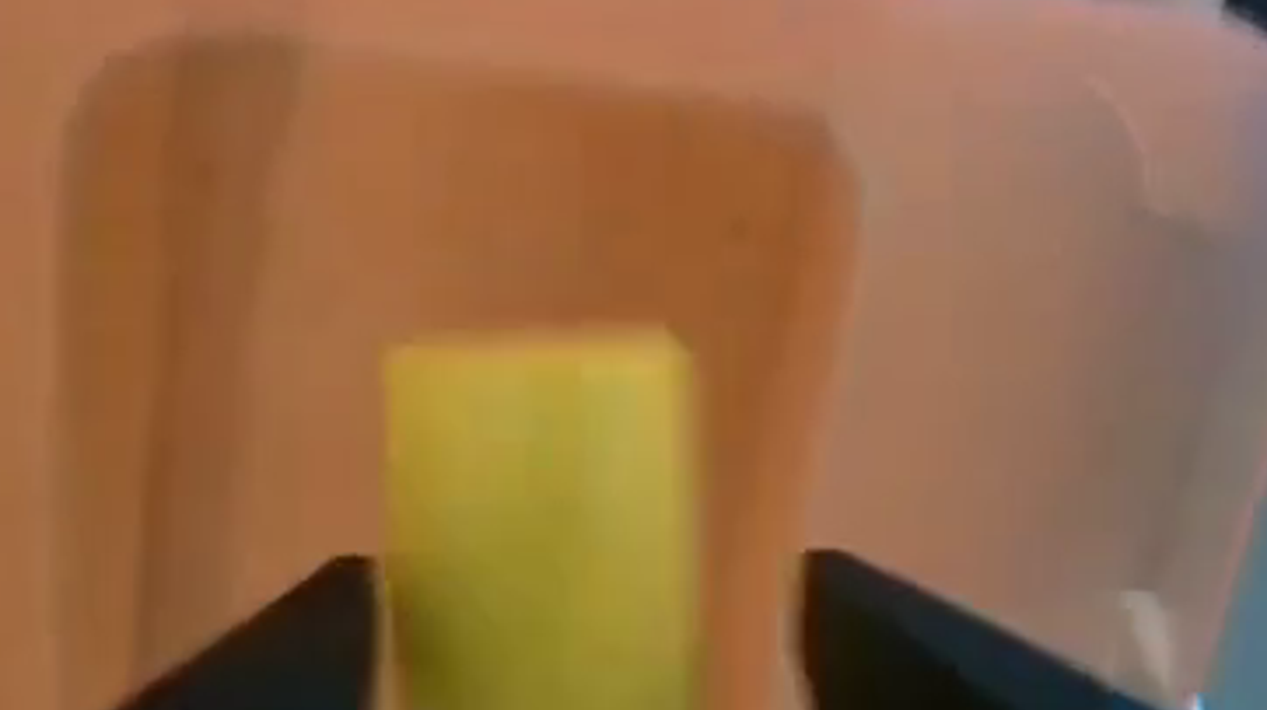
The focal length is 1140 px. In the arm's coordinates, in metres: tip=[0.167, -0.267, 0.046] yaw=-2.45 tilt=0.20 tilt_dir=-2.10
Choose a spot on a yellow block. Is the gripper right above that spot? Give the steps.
Yellow block: at (540, 641)
Going straight down, the gripper lands at: (584, 608)
Error right in the image: about -0.007 m
Error up in the image: about 0.004 m
Image right, in the arm's axes = (cos(yaw), sin(yaw)) = (cos(-2.45), sin(-2.45)) = (-0.770, -0.638)
Image up, in the arm's axes = (-sin(yaw), cos(yaw)) = (0.638, -0.770)
Move = error right * image right + error up * image up = -0.007 * (-0.770, -0.638) + 0.004 * (0.638, -0.770) = (0.008, 0.001) m
Goal = tip + move = (0.167, -0.267) + (0.008, 0.001) = (0.175, -0.266) m
Distance to move = sqrt(0.008^2 + 0.001^2) = 0.008 m
Lined up (within 0.02 m)? 0.008 < 0.02, so yes
